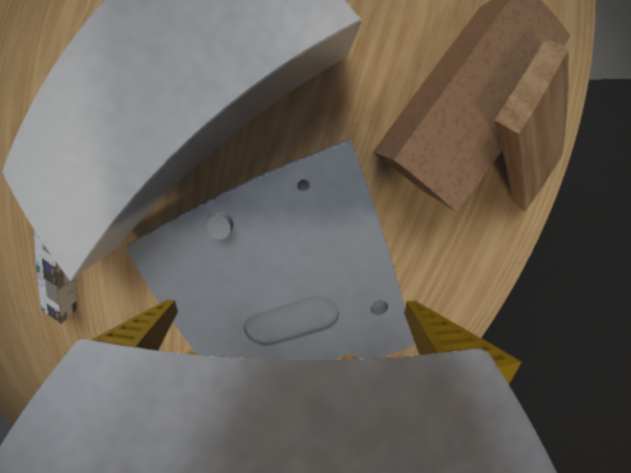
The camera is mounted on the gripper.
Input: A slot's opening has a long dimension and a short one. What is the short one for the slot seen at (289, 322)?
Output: 1in
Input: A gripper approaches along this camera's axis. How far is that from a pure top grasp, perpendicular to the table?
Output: 20°
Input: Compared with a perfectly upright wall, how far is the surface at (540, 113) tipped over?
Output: 52°
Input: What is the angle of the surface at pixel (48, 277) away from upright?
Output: 89°
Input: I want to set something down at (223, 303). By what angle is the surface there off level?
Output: 0°
